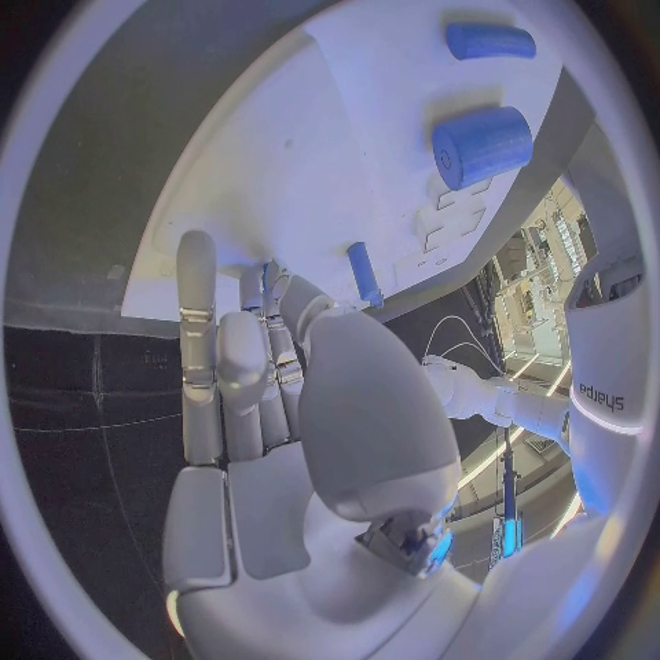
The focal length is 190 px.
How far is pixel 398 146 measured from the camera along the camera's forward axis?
0.083 m

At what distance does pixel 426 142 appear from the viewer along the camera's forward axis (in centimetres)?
8.1

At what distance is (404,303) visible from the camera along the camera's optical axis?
0.560 m

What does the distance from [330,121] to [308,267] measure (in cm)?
11.4

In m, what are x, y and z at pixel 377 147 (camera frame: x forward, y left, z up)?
(0.083, -0.030, 0.082)

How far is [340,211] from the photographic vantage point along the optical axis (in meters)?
0.122

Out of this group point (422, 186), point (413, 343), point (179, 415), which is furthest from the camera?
point (413, 343)

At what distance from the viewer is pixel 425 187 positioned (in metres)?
0.118

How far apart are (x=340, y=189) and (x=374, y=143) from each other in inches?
1.23

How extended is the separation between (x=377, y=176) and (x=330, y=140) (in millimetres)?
43

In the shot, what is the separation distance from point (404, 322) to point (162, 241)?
864mm

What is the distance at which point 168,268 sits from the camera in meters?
0.113

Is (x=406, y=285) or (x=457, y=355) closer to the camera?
(x=406, y=285)

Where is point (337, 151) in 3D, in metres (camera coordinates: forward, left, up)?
(0.080, -0.007, 0.075)

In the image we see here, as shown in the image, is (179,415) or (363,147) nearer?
(363,147)

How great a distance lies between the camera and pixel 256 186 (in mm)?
81

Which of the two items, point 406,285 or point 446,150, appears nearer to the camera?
point 446,150

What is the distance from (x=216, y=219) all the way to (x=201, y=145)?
3.8cm

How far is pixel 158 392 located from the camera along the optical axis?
1.719ft

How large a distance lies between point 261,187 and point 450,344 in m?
0.884

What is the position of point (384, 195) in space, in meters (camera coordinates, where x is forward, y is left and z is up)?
(0.120, -0.045, 0.079)

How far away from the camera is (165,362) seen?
56.7 centimetres

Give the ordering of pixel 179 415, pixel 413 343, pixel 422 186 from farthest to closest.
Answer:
pixel 413 343 → pixel 179 415 → pixel 422 186
